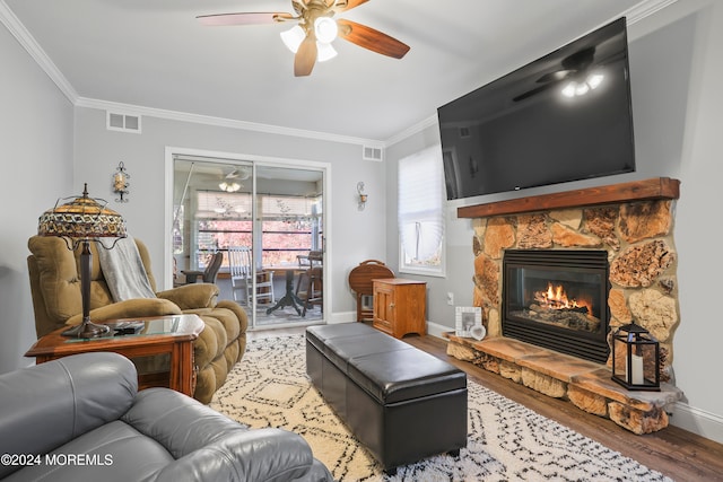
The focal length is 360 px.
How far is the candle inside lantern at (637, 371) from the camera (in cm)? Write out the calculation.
Opposite edges: (636, 355), (637, 385)
True span ≈ 16.9 cm
Apparent span = √((637 − 636)² + (385 − 355)²) = 30 px
Distance from the camera = focal length × true span ÷ apparent span = 360 × 16.9 ÷ 30 = 202.8 cm
